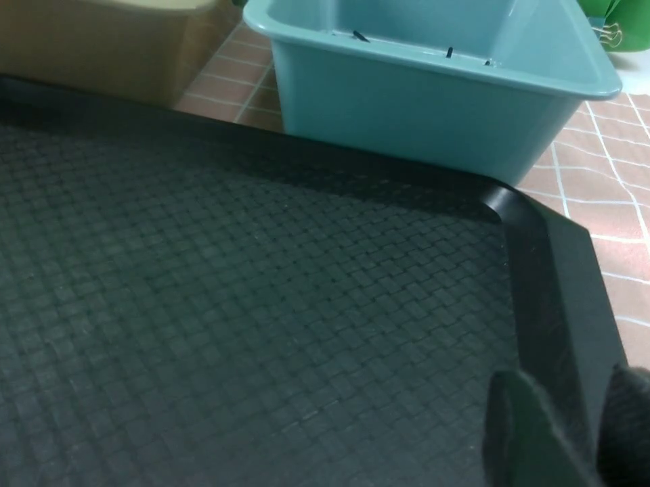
> Does the point at x=483, y=153 fall at a range of less than 550 mm from the camera? Yes or no?
Yes.
> Does the point at x=644, y=168 fall at a range of less than 300 mm from the camera? Yes or no?
No.
> Does the point at x=564, y=335 fall at a range of less than 410 mm from the camera? Yes or no?
Yes.
> Does the point at x=55, y=127 fall at a range of less than 500 mm from the camera? Yes or no?
Yes.
